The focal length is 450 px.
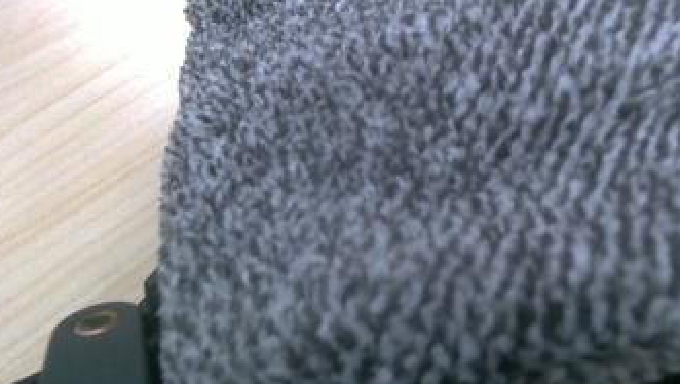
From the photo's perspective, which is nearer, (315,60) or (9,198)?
(315,60)

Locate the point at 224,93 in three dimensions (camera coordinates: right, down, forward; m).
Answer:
(-0.017, -0.015, 0.068)

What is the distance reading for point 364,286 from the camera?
0.142 feet

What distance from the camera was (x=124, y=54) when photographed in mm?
168

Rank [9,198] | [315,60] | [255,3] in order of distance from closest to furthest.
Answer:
[315,60] → [255,3] → [9,198]

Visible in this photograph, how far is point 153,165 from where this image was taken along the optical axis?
13.8cm

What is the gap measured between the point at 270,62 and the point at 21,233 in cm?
10.1

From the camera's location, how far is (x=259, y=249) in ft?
0.168

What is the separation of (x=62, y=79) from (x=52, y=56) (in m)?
0.015

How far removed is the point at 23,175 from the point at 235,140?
11.3 cm

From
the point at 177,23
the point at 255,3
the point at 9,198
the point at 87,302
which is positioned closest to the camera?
the point at 255,3

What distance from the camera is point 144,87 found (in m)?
0.157

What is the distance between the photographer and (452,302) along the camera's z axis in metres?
0.042

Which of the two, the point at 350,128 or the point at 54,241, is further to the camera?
the point at 54,241

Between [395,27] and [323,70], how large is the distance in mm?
11

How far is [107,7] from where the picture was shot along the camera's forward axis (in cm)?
18.6

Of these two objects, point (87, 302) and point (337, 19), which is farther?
point (87, 302)

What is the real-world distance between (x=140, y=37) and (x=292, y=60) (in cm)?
13.2

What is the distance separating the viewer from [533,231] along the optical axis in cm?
4.3

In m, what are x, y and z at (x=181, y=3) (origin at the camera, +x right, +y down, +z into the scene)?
(-0.063, -0.076, 0.183)

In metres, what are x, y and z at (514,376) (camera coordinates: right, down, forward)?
(0.017, 0.018, 0.041)

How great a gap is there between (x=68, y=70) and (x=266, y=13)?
0.385ft

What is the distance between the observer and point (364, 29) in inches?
2.54
